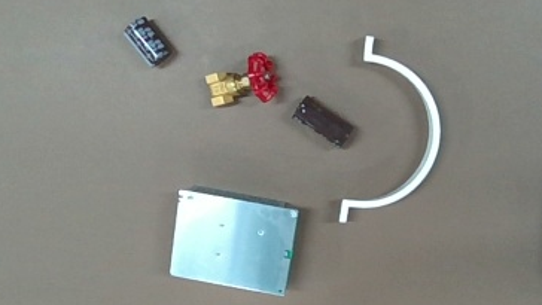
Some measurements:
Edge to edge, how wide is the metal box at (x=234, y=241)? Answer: I'd say 12.9 cm.
